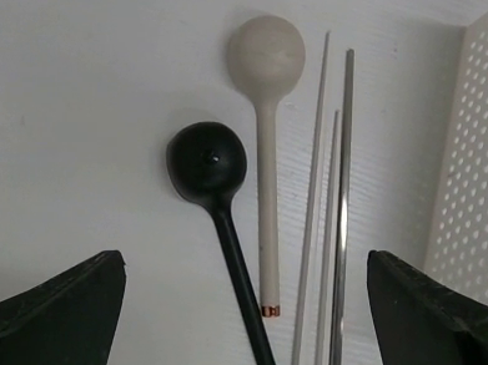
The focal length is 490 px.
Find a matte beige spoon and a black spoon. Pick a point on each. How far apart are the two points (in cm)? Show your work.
Matte beige spoon: pixel (266, 46), depth: about 27.5 cm
Black spoon: pixel (205, 157), depth: about 26.5 cm
Gap in the image plane: about 7.2 cm
Depth gap = 27.5 - 26.5 = 1.0 cm
Distance = sqrt(gap in the image plane^2 + depth gap^2) = sqrt(7.2^2 + 1.0^2) = 7.3 cm
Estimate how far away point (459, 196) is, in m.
0.284
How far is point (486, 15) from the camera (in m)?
0.301
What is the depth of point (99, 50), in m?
0.282
